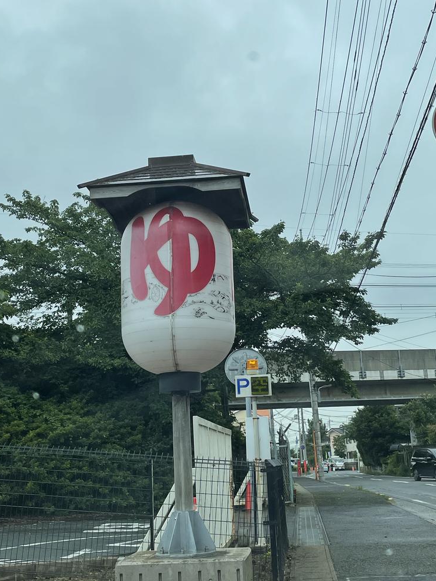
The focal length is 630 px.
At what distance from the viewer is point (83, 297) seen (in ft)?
66.5

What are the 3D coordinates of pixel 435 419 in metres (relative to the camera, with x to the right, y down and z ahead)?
(16.15, 9.58, 46.61)

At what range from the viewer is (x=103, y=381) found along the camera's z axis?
20385 millimetres

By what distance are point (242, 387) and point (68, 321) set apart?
13466 millimetres

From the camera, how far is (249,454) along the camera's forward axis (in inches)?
399

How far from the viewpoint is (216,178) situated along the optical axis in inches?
223

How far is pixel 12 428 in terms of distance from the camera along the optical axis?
1688cm

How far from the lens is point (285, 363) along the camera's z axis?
20.8 meters

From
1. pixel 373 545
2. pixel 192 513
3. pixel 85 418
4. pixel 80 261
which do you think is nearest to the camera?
pixel 192 513

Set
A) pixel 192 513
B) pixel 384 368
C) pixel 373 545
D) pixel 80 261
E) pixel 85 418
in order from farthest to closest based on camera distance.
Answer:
pixel 384 368 > pixel 80 261 > pixel 85 418 > pixel 373 545 > pixel 192 513

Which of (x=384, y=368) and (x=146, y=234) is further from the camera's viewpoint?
(x=384, y=368)

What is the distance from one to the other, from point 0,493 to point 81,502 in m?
3.40

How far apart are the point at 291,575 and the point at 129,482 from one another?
923 cm

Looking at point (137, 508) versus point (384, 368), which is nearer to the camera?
point (137, 508)

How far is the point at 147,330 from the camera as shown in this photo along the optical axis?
212 inches

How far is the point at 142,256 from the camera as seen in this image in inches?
220

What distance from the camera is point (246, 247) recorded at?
64.3ft

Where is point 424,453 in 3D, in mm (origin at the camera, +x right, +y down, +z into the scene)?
(10296, 8115, 31326)

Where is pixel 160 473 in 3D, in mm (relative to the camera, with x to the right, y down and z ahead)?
(-1411, 4539, 15570)

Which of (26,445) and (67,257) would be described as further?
(67,257)

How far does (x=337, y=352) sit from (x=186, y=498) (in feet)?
115

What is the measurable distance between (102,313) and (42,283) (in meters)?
4.20

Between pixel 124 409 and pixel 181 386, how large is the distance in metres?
14.2
